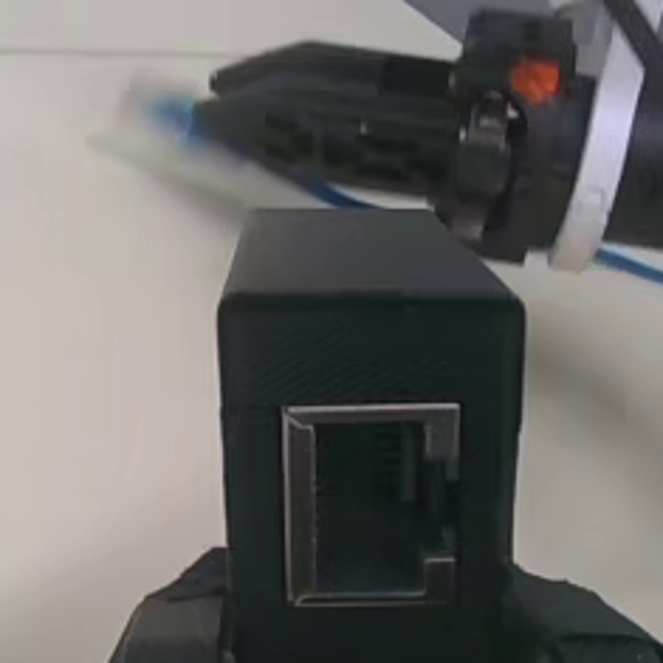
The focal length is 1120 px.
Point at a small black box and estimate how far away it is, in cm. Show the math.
Location: (368, 334)
Edges: (232, 609), (503, 609)
Apparent size = 503 - 232 = 271 px
Real size: about 1.9 cm
Distance from the camera = focal length * real size / apparent size = 1120 * 1.9 / 271 = 7.9 cm
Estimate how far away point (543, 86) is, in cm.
29.0
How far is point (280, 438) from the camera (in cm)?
7.8
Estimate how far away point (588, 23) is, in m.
0.290
